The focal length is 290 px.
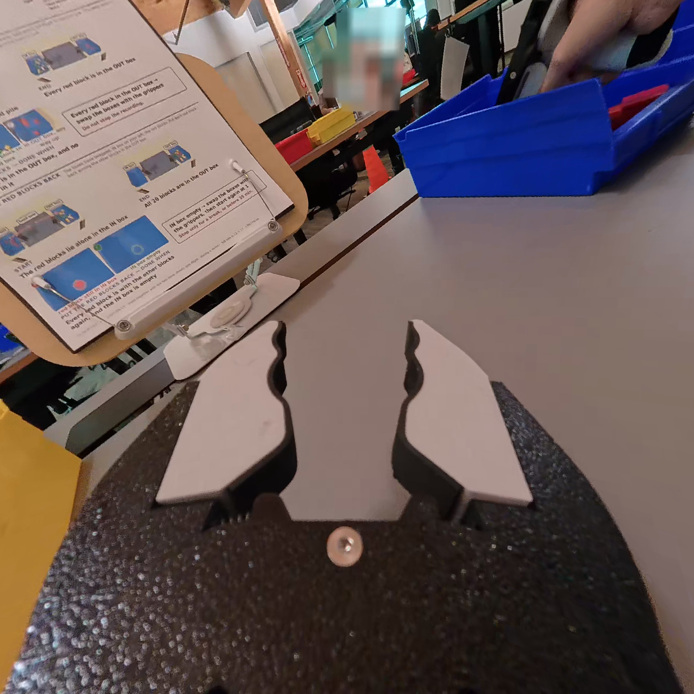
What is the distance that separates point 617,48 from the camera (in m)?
0.26

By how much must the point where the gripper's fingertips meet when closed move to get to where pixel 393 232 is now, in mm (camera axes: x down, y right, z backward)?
(-166, 72, -306)

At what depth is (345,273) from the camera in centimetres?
41.7

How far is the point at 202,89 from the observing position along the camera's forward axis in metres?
0.34

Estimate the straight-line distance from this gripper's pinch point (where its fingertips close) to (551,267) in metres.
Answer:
0.22

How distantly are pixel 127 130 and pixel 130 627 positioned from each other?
43.8 cm

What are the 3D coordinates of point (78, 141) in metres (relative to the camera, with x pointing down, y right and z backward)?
(-0.211, -0.276, -0.299)

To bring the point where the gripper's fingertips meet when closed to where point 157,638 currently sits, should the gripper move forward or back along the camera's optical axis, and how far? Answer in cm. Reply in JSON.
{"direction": "back", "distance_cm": 10.3}

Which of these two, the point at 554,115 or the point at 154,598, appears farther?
the point at 554,115

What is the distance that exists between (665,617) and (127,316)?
1.314 ft

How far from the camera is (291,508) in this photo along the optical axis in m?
0.19

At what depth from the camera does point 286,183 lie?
14.57 inches

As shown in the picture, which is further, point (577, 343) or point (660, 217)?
point (660, 217)

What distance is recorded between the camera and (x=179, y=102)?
333 millimetres

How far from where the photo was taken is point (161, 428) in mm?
74

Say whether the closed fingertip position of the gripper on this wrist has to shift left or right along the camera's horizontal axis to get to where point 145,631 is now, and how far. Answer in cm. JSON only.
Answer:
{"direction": "left", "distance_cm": 2.8}

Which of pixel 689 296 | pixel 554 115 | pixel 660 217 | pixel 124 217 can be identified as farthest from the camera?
pixel 124 217

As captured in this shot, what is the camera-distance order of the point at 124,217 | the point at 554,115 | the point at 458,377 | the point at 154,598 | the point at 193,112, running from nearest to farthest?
the point at 154,598 → the point at 458,377 → the point at 554,115 → the point at 124,217 → the point at 193,112

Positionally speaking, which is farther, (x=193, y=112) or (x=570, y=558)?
(x=193, y=112)

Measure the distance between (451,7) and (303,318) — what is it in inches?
161.82

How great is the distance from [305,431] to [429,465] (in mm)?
183

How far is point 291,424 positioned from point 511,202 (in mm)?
411

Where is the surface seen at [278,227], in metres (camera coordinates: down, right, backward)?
(-0.142, -0.082, -0.346)

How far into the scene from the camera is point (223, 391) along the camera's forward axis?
86 mm

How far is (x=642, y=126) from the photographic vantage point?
0.870 ft

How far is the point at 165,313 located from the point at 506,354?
327 millimetres

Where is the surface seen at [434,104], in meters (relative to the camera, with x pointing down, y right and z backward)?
(-2.866, 1.037, -3.443)
